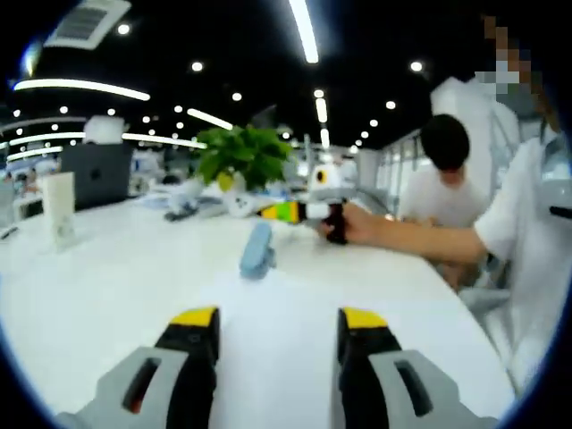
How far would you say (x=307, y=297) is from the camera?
7.16 inches

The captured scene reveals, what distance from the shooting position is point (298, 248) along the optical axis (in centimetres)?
30.8

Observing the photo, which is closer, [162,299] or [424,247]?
[162,299]

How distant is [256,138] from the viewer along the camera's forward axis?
1.733 feet

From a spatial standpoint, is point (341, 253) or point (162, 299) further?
point (341, 253)

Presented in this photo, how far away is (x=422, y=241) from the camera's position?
11.32 inches

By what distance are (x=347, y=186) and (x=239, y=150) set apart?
1.012 ft

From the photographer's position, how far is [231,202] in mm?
491

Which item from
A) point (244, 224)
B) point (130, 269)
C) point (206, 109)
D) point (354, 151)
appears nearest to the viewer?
point (130, 269)

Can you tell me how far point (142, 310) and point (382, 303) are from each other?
236 mm

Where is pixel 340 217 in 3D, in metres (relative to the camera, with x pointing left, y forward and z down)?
(-0.098, 0.308, -0.007)

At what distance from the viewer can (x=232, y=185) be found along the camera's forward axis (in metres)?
0.536

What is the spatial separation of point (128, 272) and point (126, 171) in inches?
22.86

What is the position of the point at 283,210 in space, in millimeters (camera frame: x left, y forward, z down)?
(-2, 255, -15)

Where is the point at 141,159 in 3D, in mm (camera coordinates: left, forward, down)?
(4209, 4313, -1855)

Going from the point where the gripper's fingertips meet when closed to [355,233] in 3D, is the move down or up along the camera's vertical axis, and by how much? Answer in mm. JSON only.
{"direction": "up", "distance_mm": 29}

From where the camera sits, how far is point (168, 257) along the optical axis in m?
0.225

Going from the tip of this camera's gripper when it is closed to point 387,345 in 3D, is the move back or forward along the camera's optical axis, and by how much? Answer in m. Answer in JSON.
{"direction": "back", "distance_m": 0.062}

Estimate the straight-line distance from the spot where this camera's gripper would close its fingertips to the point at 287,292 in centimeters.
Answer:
6.8

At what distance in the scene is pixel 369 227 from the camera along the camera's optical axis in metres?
0.318

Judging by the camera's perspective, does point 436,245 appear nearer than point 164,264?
No

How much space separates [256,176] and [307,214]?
0.300 metres

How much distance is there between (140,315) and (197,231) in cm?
24.0

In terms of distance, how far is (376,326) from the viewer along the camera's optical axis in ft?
0.266

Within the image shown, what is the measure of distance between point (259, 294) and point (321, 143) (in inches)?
250.69

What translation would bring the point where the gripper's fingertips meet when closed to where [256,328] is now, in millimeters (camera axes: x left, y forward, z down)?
(18, 9, 35)

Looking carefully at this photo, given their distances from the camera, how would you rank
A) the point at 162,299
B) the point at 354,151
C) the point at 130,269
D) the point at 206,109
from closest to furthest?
the point at 162,299 → the point at 130,269 → the point at 206,109 → the point at 354,151
